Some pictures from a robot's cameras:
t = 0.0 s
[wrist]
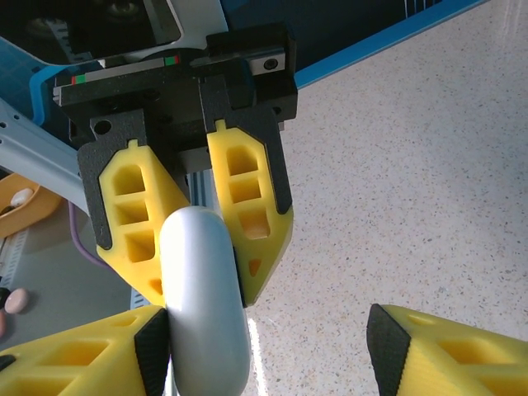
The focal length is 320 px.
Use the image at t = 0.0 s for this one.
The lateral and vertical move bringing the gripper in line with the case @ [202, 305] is 19 millimetres to the left and 7 millimetres up.
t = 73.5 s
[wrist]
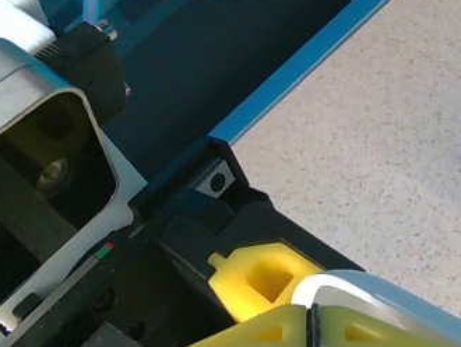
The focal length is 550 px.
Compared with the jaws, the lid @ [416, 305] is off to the right.
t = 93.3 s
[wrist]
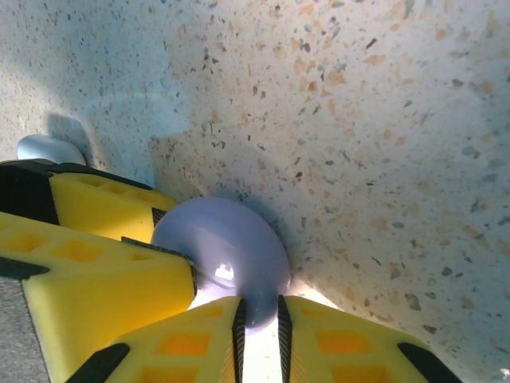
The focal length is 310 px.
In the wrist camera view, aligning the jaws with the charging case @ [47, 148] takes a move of 117 millimetres to the left and 19 millimetres up.
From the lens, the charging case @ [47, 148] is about 171 millimetres away.
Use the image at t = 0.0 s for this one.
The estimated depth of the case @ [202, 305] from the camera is 89 millimetres.
